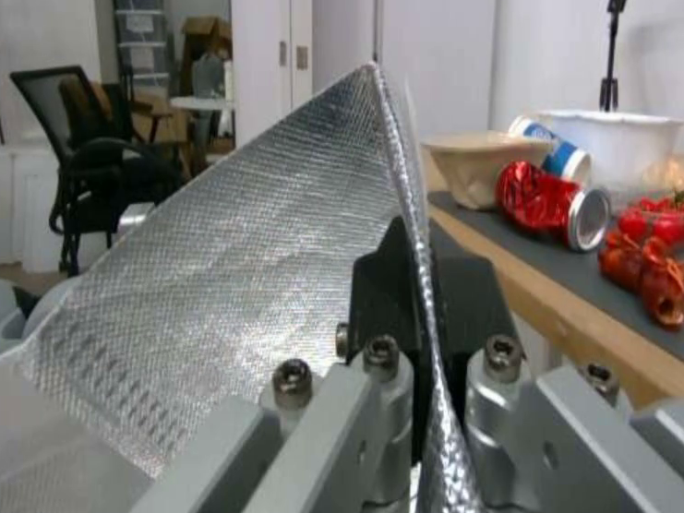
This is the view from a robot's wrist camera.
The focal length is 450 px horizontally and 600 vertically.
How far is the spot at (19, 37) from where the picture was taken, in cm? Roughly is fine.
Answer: Close to 269cm.
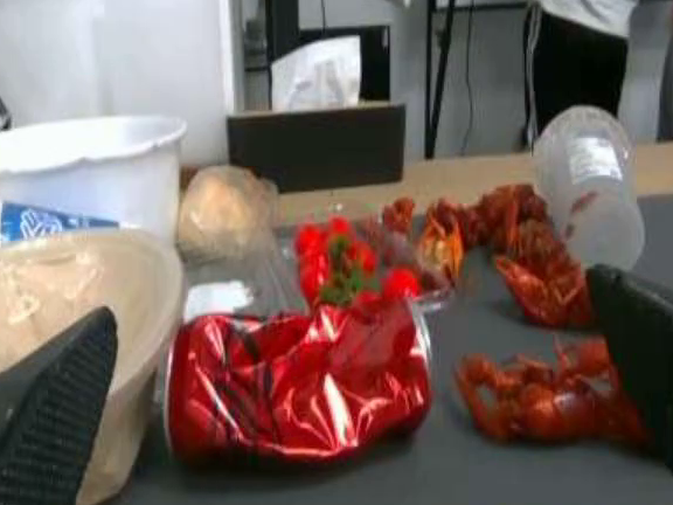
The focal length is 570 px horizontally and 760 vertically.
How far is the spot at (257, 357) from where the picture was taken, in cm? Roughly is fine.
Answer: Close to 29cm.
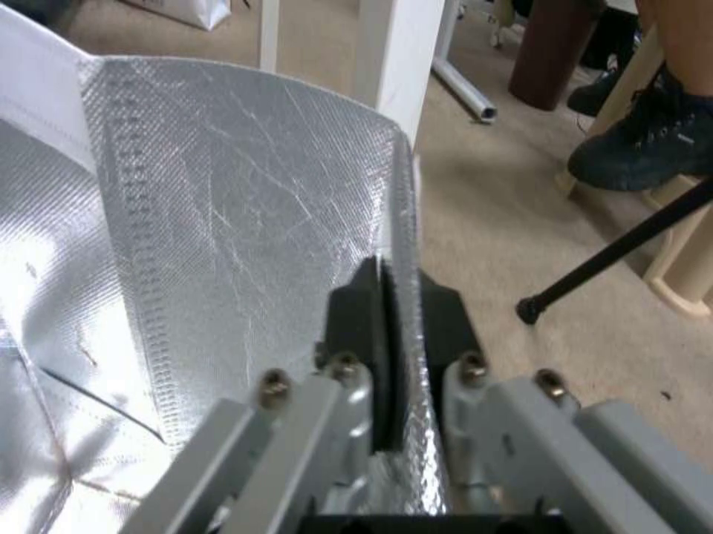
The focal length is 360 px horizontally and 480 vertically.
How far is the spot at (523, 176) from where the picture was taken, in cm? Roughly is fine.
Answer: Close to 81cm.
